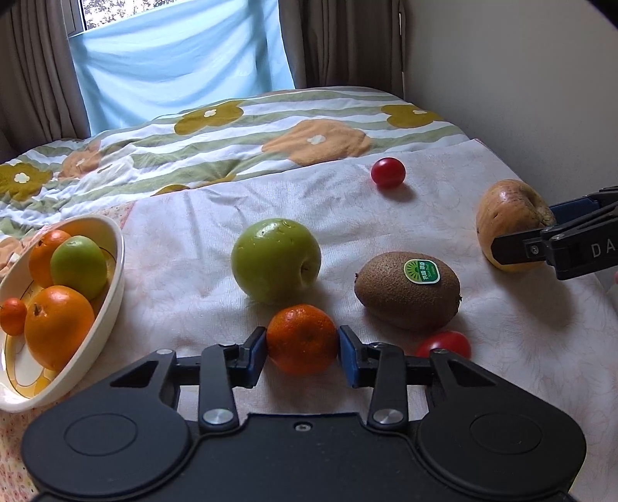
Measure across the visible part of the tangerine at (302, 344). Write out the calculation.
Physical span ≈ 3.6 cm
Endpoints: (297, 304), (307, 375)
Span in the image = √((307 - 297)² + (375 - 304)²) = 72 px
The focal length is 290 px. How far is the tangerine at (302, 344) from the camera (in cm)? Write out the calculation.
Depth = focal length × physical span / span in the image = 290 × 3.6 / 72 = 14.5 cm
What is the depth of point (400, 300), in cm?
15.0
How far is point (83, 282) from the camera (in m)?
0.17
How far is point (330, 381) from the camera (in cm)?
15.0
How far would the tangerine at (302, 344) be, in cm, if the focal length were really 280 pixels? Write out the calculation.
Depth = focal length × physical span / span in the image = 280 × 3.6 / 72 = 14.0 cm
